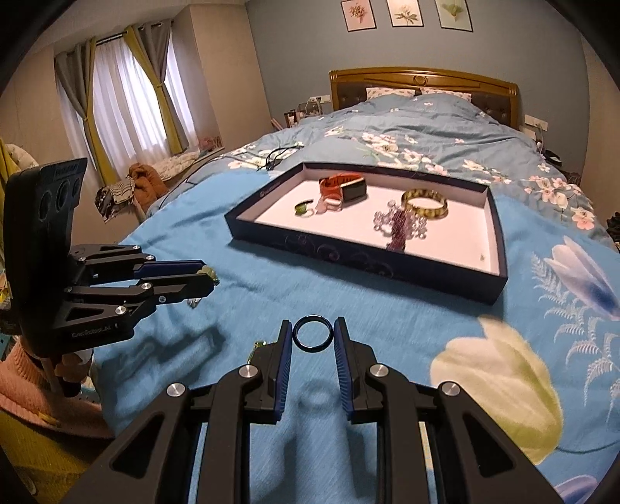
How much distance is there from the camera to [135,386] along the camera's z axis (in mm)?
148

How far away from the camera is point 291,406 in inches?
5.23

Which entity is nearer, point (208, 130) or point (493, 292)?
point (493, 292)

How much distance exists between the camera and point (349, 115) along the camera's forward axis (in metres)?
1.50

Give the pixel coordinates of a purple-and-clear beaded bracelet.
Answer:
(399, 223)

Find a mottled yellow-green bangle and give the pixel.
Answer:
(424, 204)

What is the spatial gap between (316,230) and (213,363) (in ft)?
0.58

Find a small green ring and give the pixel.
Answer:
(303, 207)

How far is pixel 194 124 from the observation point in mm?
2155

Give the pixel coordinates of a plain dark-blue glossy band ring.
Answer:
(312, 336)

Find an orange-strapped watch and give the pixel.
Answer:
[341, 187]

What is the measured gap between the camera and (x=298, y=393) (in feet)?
0.46

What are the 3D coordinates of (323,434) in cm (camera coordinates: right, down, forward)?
(0.7, 9.8, 11.6)

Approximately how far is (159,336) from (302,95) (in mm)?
2841

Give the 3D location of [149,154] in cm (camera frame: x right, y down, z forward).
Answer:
(-170.0, -119.6, 185.6)

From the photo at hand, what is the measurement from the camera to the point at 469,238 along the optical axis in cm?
21.7

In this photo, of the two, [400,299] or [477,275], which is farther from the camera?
[400,299]

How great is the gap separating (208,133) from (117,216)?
4.502 ft

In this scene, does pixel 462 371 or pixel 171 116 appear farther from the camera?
pixel 171 116

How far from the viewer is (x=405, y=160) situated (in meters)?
0.66

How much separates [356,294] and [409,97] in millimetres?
2032

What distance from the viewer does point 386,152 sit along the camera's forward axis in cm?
68.7
